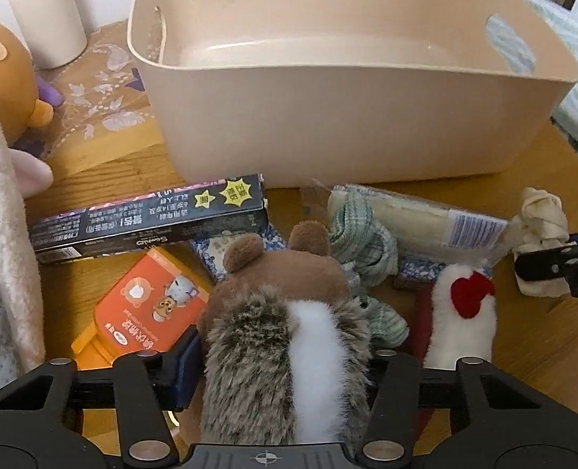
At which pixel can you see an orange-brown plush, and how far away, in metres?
[2, 74], 0.239 metres

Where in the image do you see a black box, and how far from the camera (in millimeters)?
(151,222), 220 millimeters

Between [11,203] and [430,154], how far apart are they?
25.0 cm

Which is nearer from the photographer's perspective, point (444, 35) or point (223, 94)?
point (223, 94)

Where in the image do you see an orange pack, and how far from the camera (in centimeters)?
(151, 302), 18.6 centimeters

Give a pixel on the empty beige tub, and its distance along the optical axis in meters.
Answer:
(348, 121), 0.202 meters

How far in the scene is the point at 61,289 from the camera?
0.23 meters

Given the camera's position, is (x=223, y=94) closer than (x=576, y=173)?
Yes

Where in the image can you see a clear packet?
(428, 217)

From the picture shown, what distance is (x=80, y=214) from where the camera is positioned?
224 mm

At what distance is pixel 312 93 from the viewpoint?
0.584 ft

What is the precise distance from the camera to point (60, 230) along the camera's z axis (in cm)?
22.0

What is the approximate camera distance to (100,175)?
0.27m

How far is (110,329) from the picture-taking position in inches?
7.10

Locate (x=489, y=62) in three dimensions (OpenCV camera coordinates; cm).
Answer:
(20.0, -17.2, 33.3)

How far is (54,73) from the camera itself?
347 mm

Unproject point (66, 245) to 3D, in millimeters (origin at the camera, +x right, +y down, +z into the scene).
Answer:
(-136, 5, 217)

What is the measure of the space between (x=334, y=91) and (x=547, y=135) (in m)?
0.28

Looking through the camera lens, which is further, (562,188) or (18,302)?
(562,188)

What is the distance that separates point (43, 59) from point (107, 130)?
0.538 ft

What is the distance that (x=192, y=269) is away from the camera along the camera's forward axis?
0.24m

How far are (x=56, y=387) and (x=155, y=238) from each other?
0.16m
